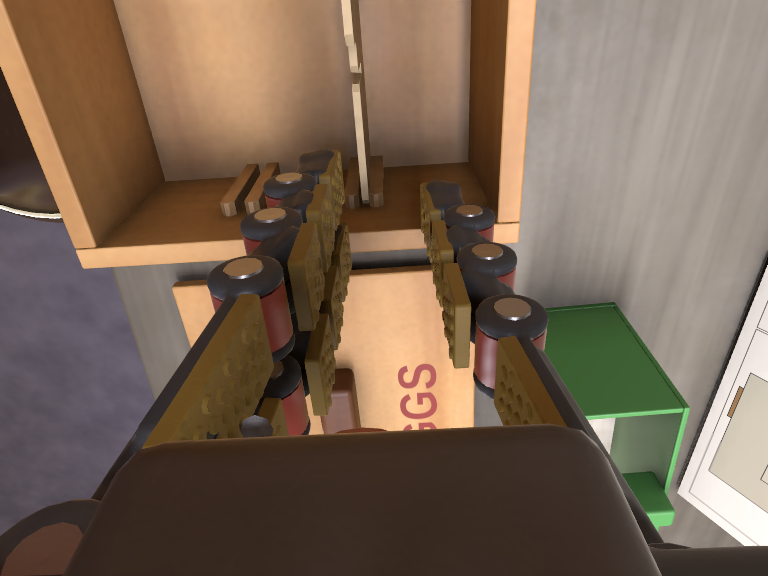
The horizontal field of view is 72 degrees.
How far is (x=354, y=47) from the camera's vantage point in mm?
191

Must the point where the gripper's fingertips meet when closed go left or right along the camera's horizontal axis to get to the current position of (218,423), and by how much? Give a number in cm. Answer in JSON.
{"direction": "left", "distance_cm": 2.5}

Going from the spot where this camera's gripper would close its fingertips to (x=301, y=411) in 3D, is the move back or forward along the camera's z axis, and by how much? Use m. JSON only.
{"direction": "back", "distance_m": 0.048}

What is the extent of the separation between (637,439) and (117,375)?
4.410ft

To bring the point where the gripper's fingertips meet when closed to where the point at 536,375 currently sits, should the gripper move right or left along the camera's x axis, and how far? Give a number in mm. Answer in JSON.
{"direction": "right", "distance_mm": 27}

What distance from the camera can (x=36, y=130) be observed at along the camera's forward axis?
0.598ft

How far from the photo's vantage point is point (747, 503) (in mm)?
357

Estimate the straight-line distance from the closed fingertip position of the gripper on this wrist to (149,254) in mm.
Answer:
100

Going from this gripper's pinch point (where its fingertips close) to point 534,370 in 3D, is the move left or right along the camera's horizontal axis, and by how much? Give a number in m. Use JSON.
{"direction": "right", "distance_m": 0.027}

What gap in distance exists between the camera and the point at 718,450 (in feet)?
1.196

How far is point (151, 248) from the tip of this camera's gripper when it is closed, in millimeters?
99

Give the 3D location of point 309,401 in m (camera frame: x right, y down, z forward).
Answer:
(-0.048, 0.074, 0.342)

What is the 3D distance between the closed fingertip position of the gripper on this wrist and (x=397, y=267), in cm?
13.1

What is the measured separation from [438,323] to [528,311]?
204mm

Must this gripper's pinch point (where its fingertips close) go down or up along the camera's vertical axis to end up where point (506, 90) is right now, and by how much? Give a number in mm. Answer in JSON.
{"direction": "up", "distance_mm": 49}

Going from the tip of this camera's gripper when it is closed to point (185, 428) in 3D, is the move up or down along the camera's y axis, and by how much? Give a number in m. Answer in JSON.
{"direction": "down", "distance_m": 0.036}

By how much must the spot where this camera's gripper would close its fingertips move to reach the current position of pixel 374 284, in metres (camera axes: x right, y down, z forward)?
(-0.005, 0.015, 0.129)

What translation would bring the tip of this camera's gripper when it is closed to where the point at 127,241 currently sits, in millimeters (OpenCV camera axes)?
(-102, -1, 41)

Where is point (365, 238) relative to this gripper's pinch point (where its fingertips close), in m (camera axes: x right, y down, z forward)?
(-0.007, -0.002, 0.036)

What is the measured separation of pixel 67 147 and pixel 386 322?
0.596ft
